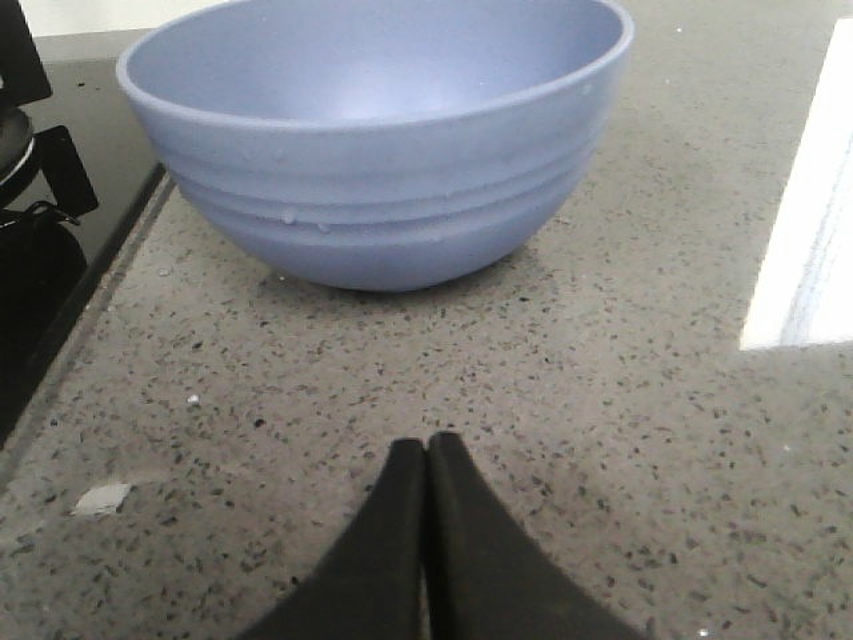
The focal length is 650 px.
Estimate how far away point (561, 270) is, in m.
0.221
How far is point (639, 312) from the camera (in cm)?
20.0
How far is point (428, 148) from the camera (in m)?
0.143
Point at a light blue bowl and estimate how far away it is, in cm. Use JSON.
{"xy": [380, 146], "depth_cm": 14.1}
